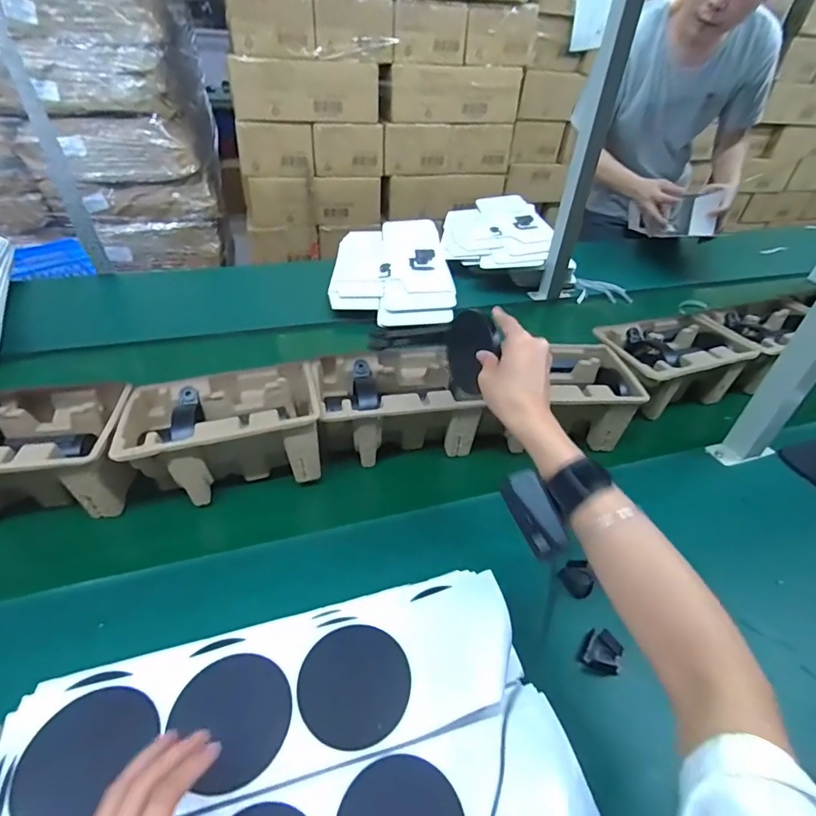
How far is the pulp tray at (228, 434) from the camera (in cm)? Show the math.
Edge pixels: (108, 453), (318, 421)
Real size ≈ 27.4 cm
Apparent size = √((318 - 108)² + (453 - 421)²) = 212 px
Focal length ≈ 450 px
Depth = focal length × real size / apparent size = 450 × 27.4 / 212 = 58.2 cm
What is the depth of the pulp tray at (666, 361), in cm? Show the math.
Edge pixels: (593, 329), (759, 353)
Real size ≈ 27.9 cm
Apparent size = √((759 - 593)² + (353 - 329)²) = 168 px
Depth = focal length × real size / apparent size = 450 × 27.9 / 168 = 74.7 cm
